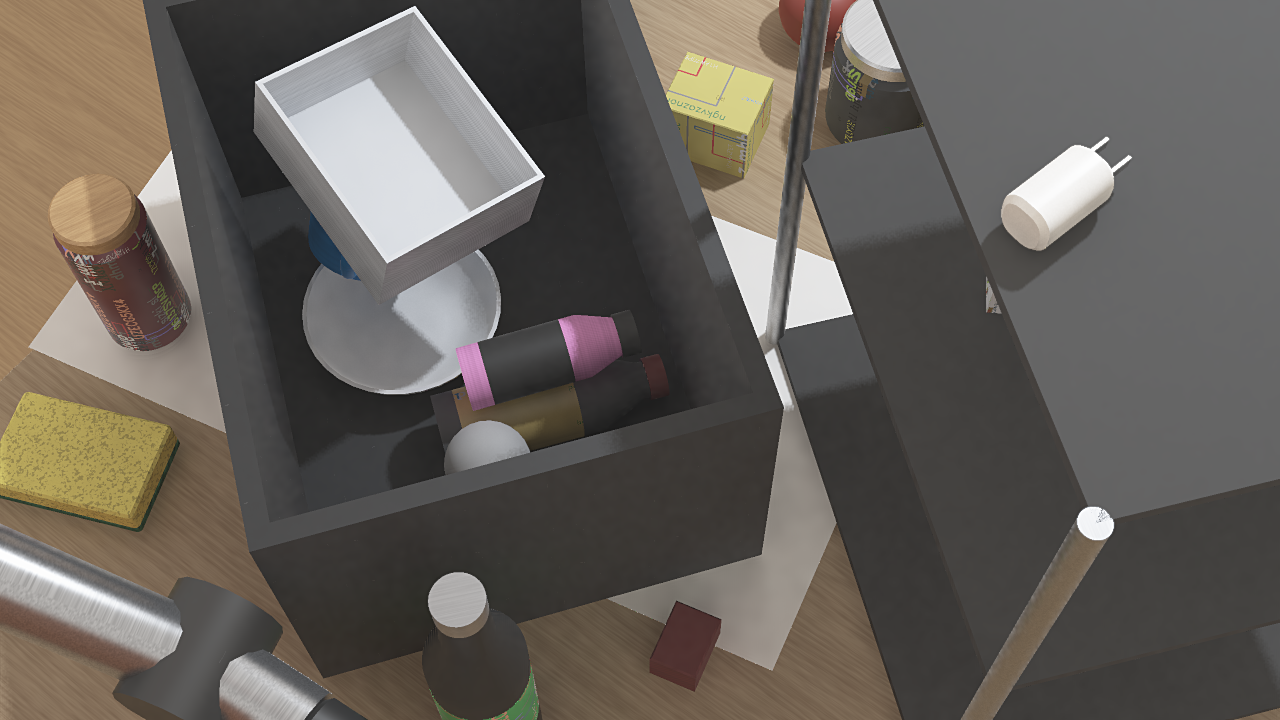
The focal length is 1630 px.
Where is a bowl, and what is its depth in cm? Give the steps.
Location: (401, 326)
Edges: (305, 334), (498, 317)
Apparent size = √((498 - 305)² + (334 - 317)²) = 194 px
Actual size ≈ 13.6 cm
Depth = focal length × actual size / apparent size = 1630 × 13.6 / 194 = 114.3 cm
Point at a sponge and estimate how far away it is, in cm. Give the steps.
Location: (84, 461)
Edges: (71, 515), (98, 408)
Apparent size = √((98 - 71)² + (515 - 408)²) = 110 px
Actual size ≈ 7.7 cm
Depth = focal length × actual size / apparent size = 1630 × 7.7 / 110 = 114.1 cm
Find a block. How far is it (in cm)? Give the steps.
Location: (685, 646)
Edges: (669, 680), (700, 611)
Apparent size = √((700 - 669)² + (680 - 611)²) = 76 px
Actual size ≈ 4.7 cm
Depth = focal length × actual size / apparent size = 1630 × 4.7 / 76 = 100.8 cm
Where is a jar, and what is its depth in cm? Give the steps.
Location: (119, 261)
Edges: (81, 285), (159, 238)
Apparent size = √((159 - 81)² + (285 - 238)²) = 91 px
Actual size ≈ 6.0 cm
Depth = focal length × actual size / apparent size = 1630 × 6.0 / 91 = 107.5 cm
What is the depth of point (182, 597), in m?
0.87
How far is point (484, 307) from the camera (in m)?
1.17
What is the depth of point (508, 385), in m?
1.06
